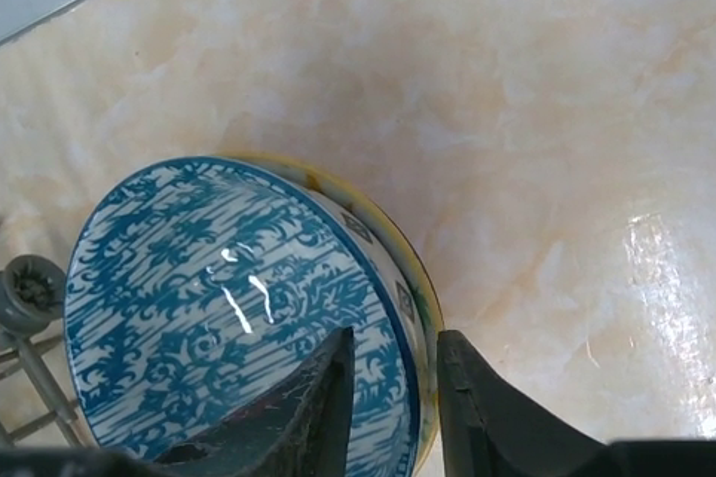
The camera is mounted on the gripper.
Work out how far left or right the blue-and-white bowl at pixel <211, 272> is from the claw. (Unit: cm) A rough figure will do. Left: 6cm.
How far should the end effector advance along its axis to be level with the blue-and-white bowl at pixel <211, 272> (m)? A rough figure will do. 0.04m.
